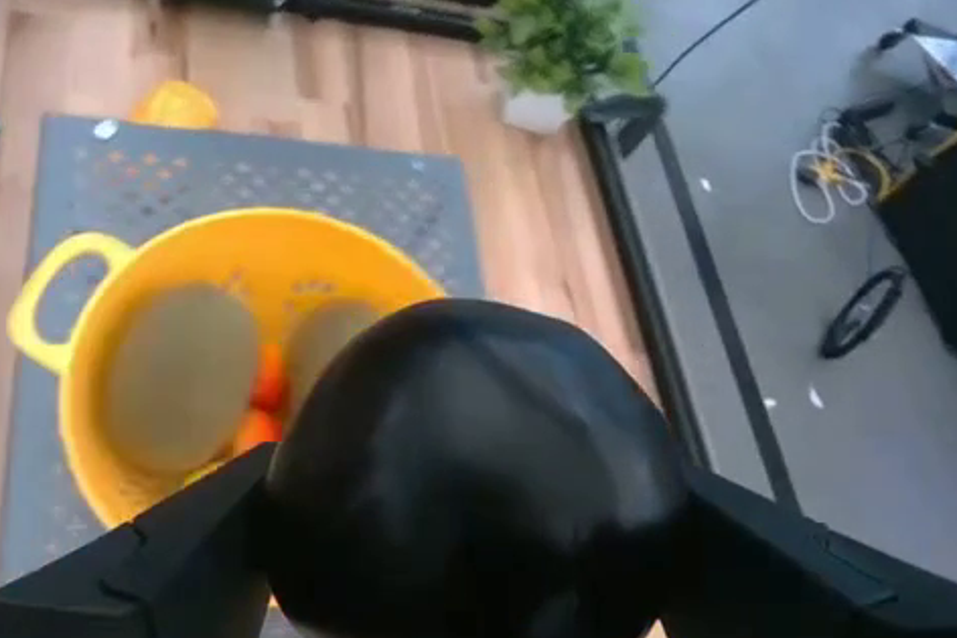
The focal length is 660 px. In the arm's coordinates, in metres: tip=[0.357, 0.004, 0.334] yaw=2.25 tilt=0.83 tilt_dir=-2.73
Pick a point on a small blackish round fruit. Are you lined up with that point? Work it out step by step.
Small blackish round fruit: at (469, 503)
Spot straight below the gripper: (470, 468)
Error right in the image ≈ -0.012 m
Error up in the image ≈ -0.013 m
Image right, in the arm's axes = (cos(yaw), sin(yaw)) = (cos(2.25), sin(2.25)) = (-0.628, 0.778)
Image up, in the arm's axes = (-sin(yaw), cos(yaw)) = (-0.778, -0.628)
Move = error right * image right + error up * image up = -0.012 * (-0.628, 0.778) + (-0.013) * (-0.778, -0.628) = (0.018, -0.001) m
New position = tip + move = (0.357, 0.004) + (0.018, -0.001) = (0.375, 0.003) m
Distance to move = sqrt(0.018^2 + (-0.001)^2) = 0.018 m
Lined up (within 0.02 m)? 0.018 < 0.02, so yes
